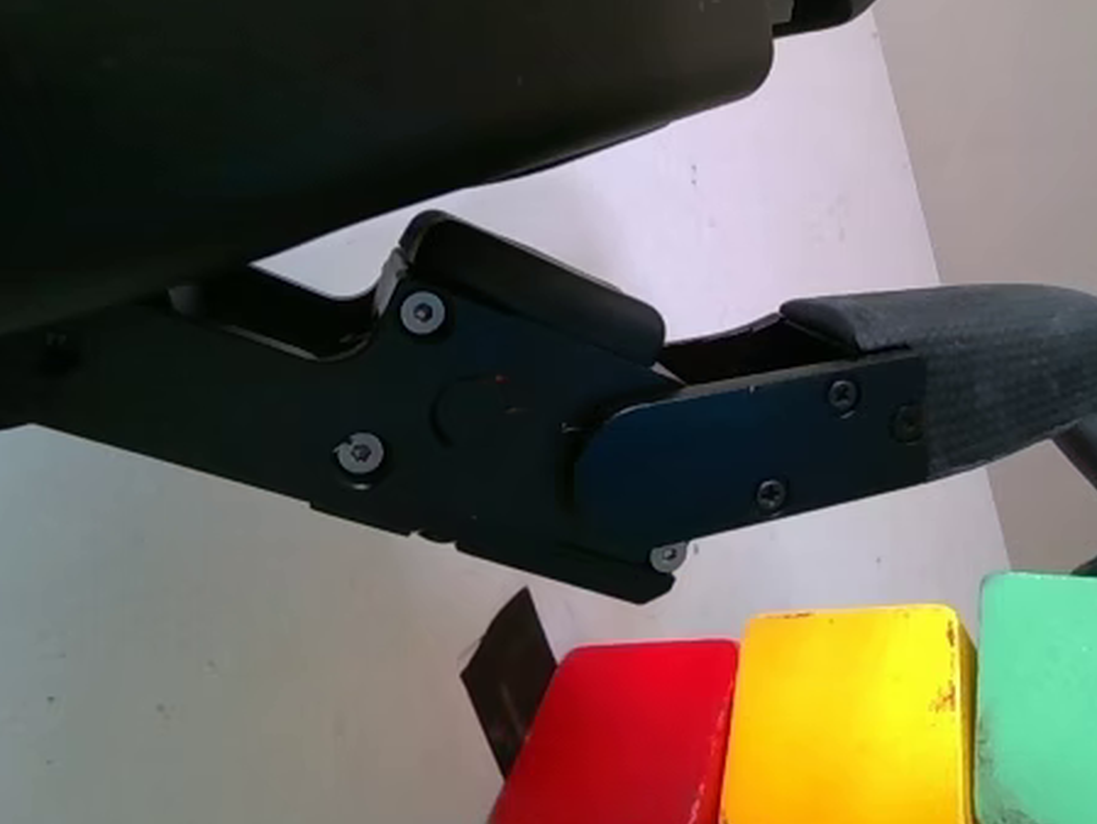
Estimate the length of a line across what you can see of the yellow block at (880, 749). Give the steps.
Actual size ≈ 4.4 cm
Endpoints: (731, 749), (971, 749)
Apparent size = 971 − 731 = 240 px
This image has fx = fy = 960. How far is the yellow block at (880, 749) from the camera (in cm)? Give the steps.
Distance from the camera = focal length × actual size ÷ apparent size = 960 × 4.4 ÷ 240 = 17.6 cm
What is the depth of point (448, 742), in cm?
18.2
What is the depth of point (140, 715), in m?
0.138
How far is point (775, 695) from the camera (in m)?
0.185
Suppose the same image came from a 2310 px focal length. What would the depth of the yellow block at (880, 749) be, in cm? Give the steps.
Distance from the camera = focal length × actual size ÷ apparent size = 2310 × 4.4 ÷ 240 = 42.4 cm
